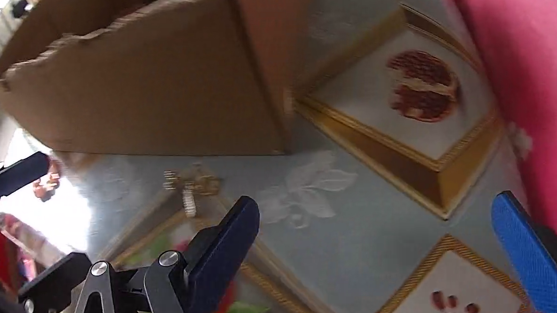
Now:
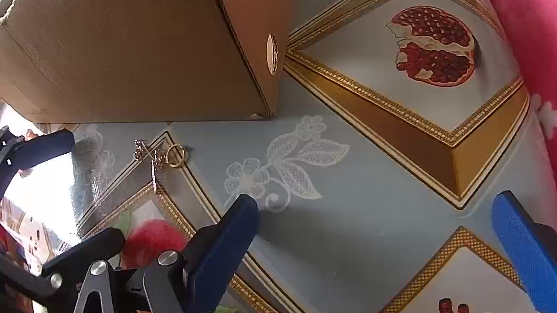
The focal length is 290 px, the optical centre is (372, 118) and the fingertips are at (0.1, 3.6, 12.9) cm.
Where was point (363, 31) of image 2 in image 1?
[361, 75]
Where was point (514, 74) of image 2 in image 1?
[491, 108]
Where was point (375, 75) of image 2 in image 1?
[373, 114]
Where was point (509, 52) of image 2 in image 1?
[486, 88]
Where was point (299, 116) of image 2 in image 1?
[312, 150]
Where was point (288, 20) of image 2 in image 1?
[296, 66]
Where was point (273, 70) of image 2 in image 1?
[289, 113]
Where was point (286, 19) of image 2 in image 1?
[295, 65]
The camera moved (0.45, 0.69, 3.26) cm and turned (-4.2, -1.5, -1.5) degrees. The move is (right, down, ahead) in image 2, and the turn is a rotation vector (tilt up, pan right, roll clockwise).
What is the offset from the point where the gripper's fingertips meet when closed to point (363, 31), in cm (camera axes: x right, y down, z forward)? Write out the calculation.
In image 1: (361, 75)
Lens distortion: too large to triangulate
Depth by eye ~ 16.4 cm
Right of the camera ~ -0.6 cm
Down from the camera ~ -5.1 cm
Offset = (right, down, depth) - fingertips = (-0.6, -5.1, 16.4) - (0.1, 3.6, 12.9) = (-0.7, -8.7, 3.5) cm
Between the fingers? no
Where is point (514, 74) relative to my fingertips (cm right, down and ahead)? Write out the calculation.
In image 1: (491, 108)
Lens distortion: too large to triangulate
Depth by eye ~ 15.6 cm
Right of the camera ~ 8.4 cm
Down from the camera ~ -2.6 cm
Offset = (right, down, depth) - fingertips = (8.4, -2.6, 15.6) - (0.1, 3.6, 12.9) = (8.3, -6.2, 2.7) cm
Between the fingers? no
